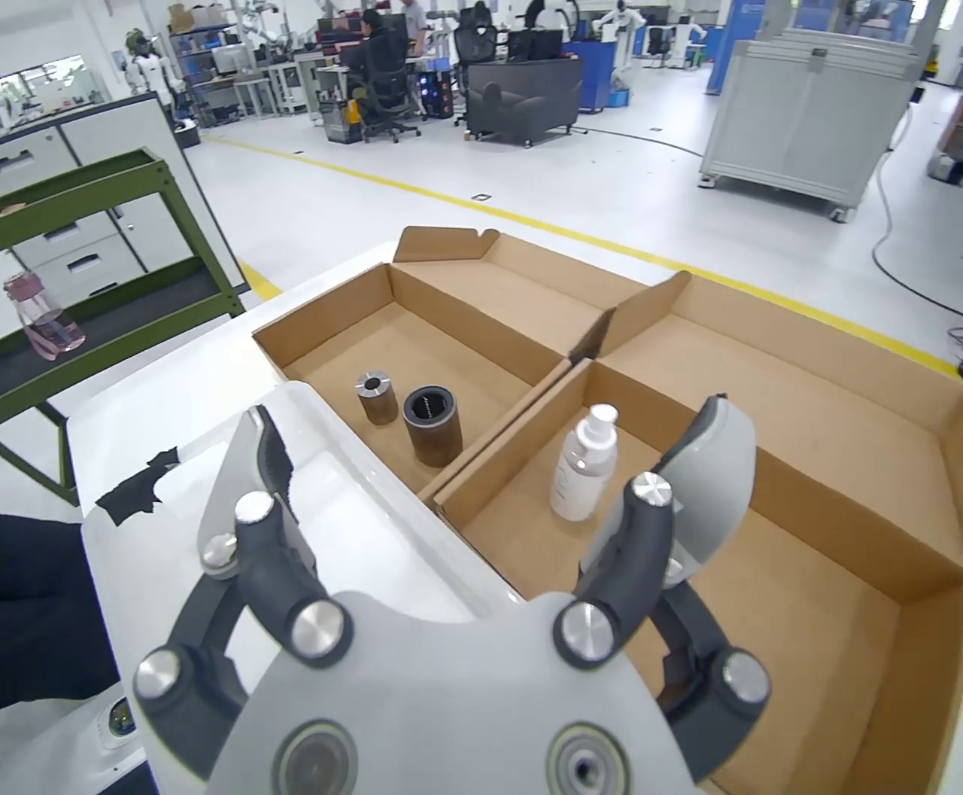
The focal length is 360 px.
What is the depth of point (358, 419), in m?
0.415
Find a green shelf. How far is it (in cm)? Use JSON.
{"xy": [110, 192], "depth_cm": 67.8}
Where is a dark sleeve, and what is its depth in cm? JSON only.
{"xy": [432, 424], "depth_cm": 31.7}
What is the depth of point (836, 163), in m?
1.699
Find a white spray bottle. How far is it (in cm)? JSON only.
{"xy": [582, 471], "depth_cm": 25.5}
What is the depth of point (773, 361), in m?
0.398
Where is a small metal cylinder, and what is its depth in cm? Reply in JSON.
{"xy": [377, 396], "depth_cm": 37.6}
